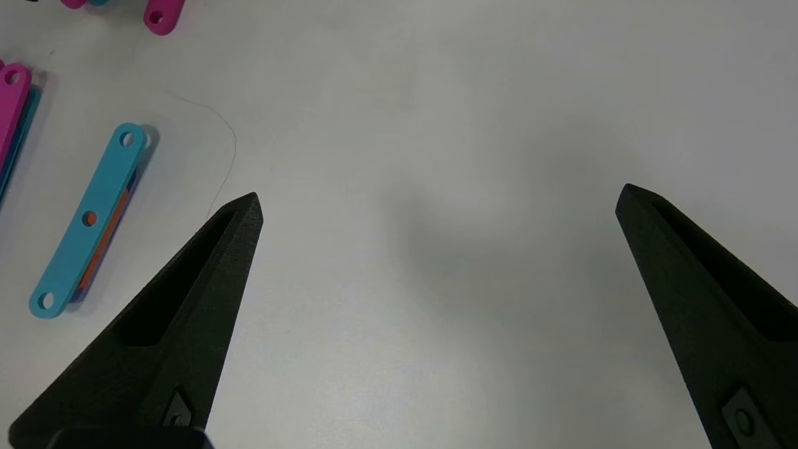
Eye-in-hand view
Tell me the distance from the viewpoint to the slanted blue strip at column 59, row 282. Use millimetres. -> Close to 256 mm.
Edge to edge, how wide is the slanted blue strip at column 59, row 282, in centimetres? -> Around 2.0 cm across.
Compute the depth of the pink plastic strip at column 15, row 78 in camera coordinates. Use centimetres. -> Depth: 28.6 cm.
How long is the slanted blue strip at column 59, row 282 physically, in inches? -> Maybe 4.6 in.
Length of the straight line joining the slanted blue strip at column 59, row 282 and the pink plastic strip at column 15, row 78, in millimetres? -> It comes to 136 mm.
